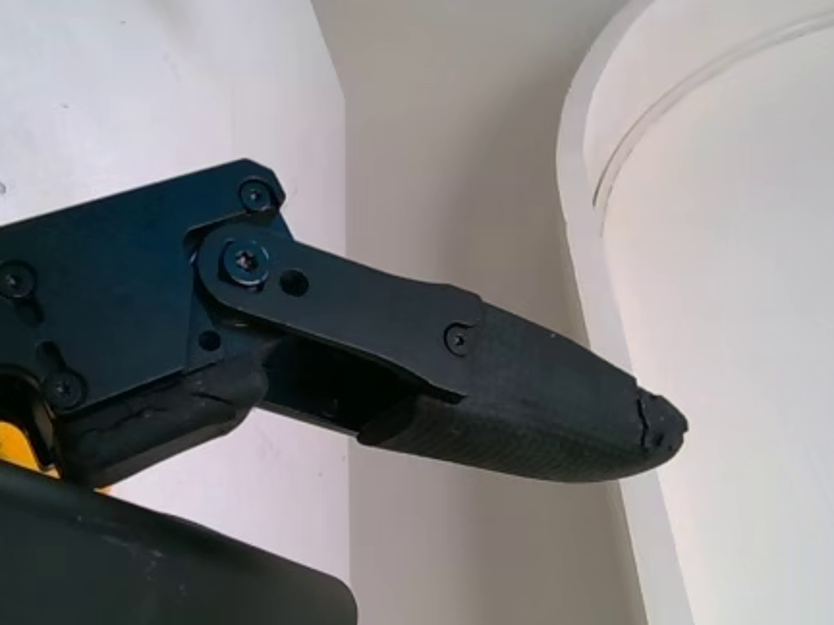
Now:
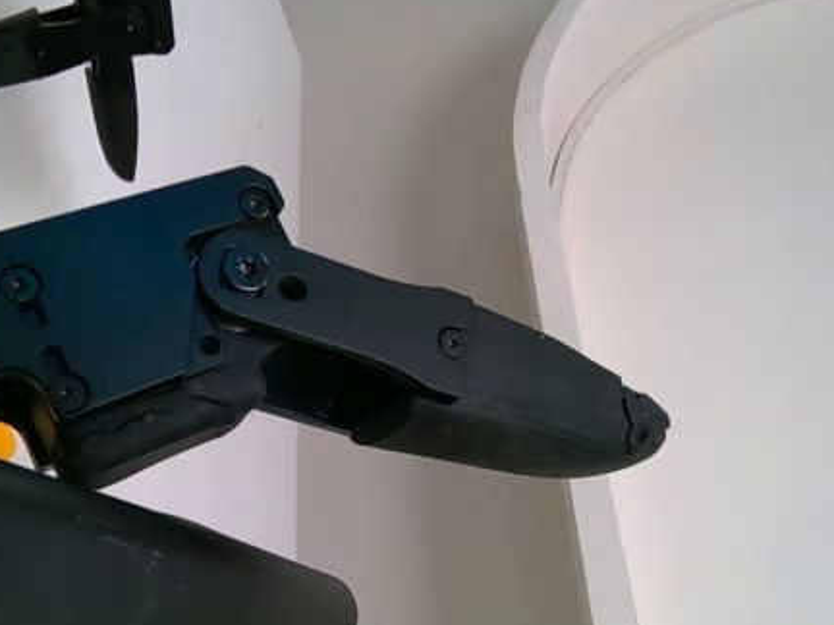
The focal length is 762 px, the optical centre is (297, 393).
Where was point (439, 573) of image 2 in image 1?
[488, 601]
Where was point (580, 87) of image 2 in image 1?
[621, 117]
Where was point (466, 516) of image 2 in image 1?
[515, 543]
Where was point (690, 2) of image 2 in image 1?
[730, 33]
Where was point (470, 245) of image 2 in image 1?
[512, 273]
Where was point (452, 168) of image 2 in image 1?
[494, 197]
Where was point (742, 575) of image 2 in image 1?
[800, 606]
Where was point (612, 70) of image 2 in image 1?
[653, 99]
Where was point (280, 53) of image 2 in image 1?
[324, 84]
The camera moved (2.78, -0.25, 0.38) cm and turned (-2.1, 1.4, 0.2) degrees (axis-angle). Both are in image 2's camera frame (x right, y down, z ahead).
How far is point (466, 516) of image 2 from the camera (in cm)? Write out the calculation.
In image 1: (515, 543)
Lens distortion: small
With the camera's turn undone = (515, 543) rotated by (2.1, -1.4, -0.2) degrees = (494, 513)
Disparity in x = 494 - 466 = 28 px
Pixels from centre = 494 - 297 = 197 px
Depth = (focal length · move right - pixels from centre · move ahead) / disparity = (762 · 2.78 - 197 · 0.38) / 28 = (2118.36 - 74.86) / 28 = 2043.5 / 28 = 73.0 cm
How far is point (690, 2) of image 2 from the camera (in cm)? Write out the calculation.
In image 1: (730, 33)
Lens distortion: small
With the camera's turn undone = (730, 33) rotated by (2.1, -1.4, -0.2) degrees = (712, 2)
Disparity in x = 712 - 690 = 22 px
Pixels from centre = 712 - 297 = 415 px
Depth = (focal length · move right - pixels from centre · move ahead) / disparity = (762 · 2.78 - 415 · 0.38) / 22 = (2118.36 - 157.7) / 22 = 1960.66 / 22 = 89.1 cm
